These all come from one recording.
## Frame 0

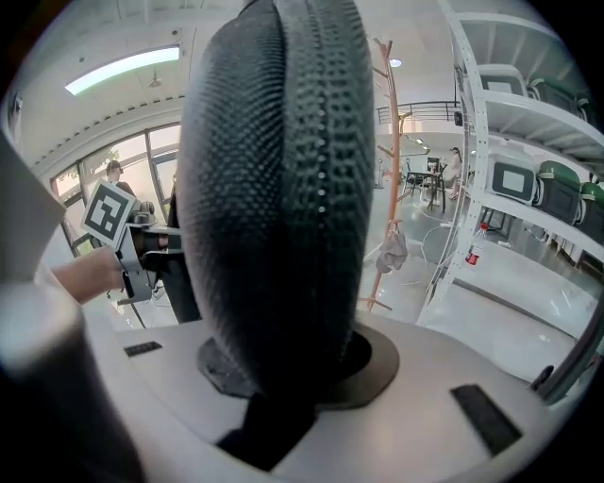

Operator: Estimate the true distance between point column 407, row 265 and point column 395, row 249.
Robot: roughly 87.6 cm
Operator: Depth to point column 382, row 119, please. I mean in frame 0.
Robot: It's roughly 424.9 cm from the lens.
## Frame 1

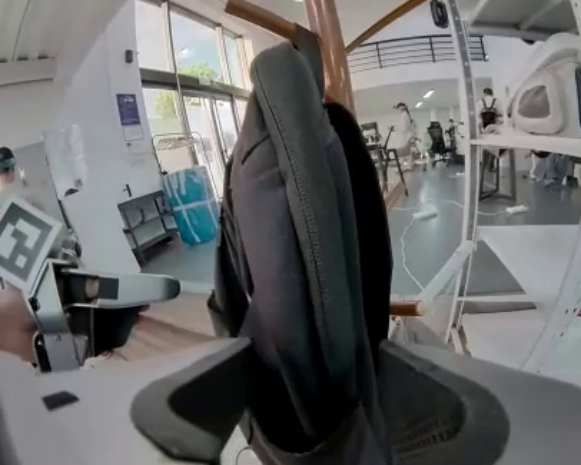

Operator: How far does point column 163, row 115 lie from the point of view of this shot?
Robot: Maybe 315.8 cm.
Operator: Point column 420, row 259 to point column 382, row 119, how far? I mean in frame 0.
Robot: About 617.9 cm apart.
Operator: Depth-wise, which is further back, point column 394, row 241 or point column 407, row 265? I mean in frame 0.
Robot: I think point column 407, row 265.
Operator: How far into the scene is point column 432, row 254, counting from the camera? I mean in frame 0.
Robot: It's 115.2 cm away.
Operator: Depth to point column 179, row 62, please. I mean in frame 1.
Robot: I'd say 324.3 cm.
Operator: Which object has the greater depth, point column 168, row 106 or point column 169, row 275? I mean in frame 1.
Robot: point column 168, row 106
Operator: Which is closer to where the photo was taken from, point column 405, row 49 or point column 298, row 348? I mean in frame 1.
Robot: Point column 298, row 348, by the look of it.
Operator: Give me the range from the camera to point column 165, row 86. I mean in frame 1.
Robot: 309.7 cm, roughly.
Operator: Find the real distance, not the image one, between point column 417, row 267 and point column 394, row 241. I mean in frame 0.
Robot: Just about 88.8 cm.
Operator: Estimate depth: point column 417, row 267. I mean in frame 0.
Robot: Maybe 114.0 cm.
